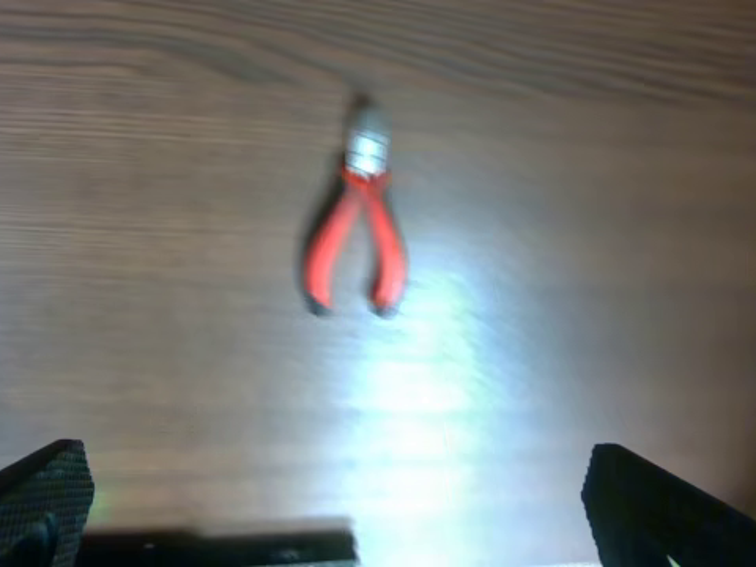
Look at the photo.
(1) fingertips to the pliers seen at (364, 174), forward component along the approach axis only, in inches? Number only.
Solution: 6.8
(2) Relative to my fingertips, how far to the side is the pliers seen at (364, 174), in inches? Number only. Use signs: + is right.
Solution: 0.5
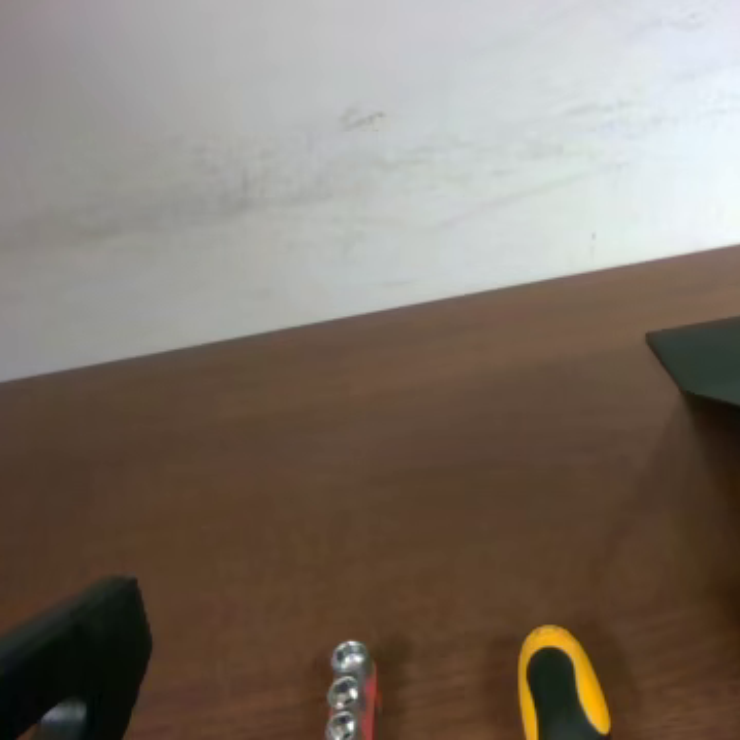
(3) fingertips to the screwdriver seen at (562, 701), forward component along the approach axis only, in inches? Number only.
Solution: 3.4
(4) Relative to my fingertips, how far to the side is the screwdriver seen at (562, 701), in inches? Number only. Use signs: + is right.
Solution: 1.3
